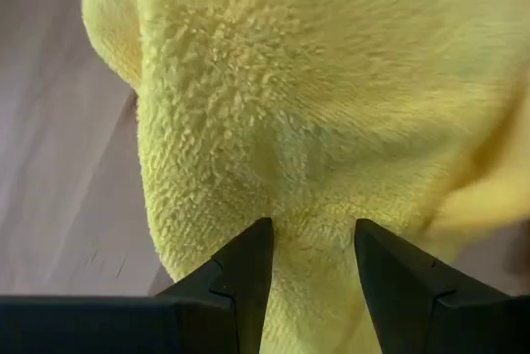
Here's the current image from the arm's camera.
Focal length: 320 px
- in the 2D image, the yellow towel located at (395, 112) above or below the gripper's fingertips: above
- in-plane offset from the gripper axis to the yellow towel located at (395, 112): right 0.026 m; up 0.040 m
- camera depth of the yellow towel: 0.107 m
